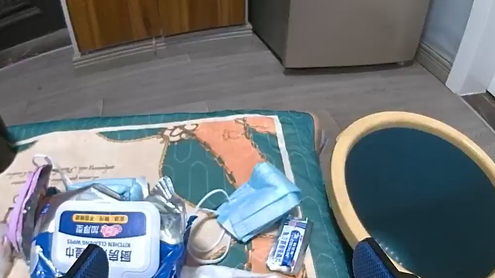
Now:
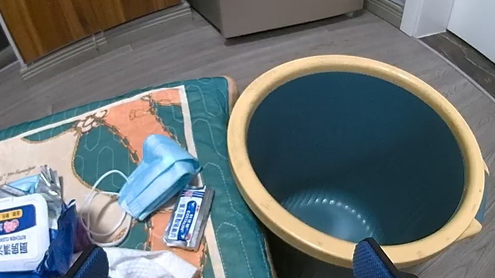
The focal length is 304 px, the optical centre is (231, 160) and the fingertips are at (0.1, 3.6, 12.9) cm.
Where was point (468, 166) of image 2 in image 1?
out of view
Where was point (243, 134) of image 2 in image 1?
[343, 175]
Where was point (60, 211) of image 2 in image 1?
[176, 225]
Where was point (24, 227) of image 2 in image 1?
[130, 234]
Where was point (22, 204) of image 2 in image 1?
[128, 210]
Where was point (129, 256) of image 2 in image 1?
[239, 276]
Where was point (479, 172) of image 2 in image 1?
out of view
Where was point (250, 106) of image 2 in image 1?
[347, 150]
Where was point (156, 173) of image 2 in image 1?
[268, 200]
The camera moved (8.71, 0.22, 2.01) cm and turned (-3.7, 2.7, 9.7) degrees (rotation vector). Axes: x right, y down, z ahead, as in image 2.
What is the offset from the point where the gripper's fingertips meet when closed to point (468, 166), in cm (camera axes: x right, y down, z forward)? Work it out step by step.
In image 1: out of view, so can't triangulate
Depth by eye ≈ 22.6 cm
Right of the camera ≈ 22.7 cm
Down from the camera ≈ 0.5 cm
From the fingertips = (right, down, depth) - fingertips = (22.7, 0.5, 22.6) - (0.1, 3.6, 12.9) = (22.6, -3.1, 9.7) cm
Would the fingertips close on that exact spot? no
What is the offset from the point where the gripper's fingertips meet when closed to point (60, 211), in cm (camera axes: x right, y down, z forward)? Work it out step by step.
In image 1: (176, 225)
Lens distortion: too large to triangulate
Depth by eye ≈ 21.5 cm
Right of the camera ≈ -13.8 cm
Down from the camera ≈ 4.1 cm
From the fingertips = (right, down, depth) - fingertips = (-13.8, 4.1, 21.5) - (0.1, 3.6, 12.9) = (-13.9, 0.5, 8.6) cm
Would the fingertips close on that exact spot? no
